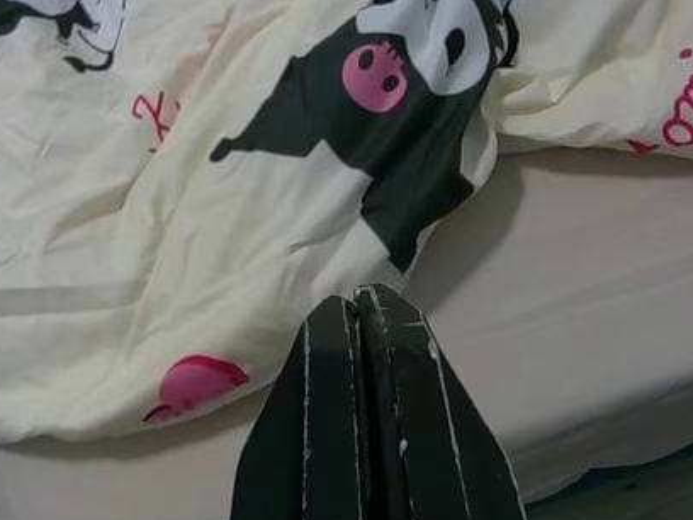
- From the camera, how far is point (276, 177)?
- Depth: 394 mm.
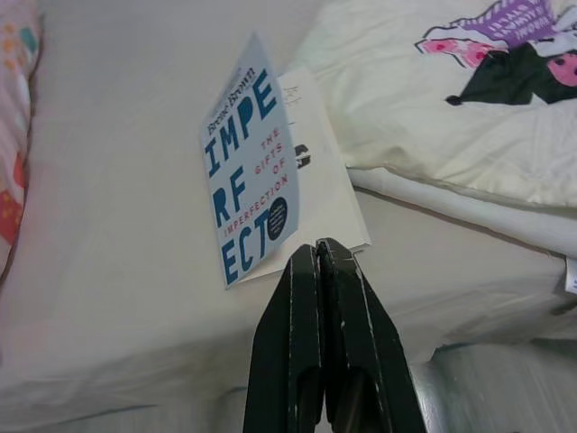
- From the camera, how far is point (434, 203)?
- Depth: 350 mm.
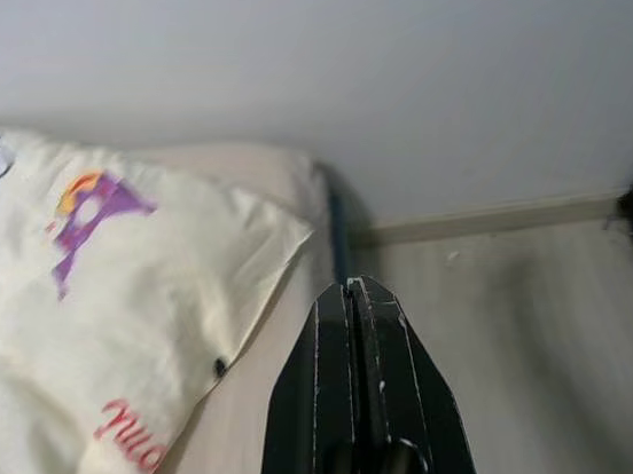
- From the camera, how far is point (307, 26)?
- Depth: 506 mm.
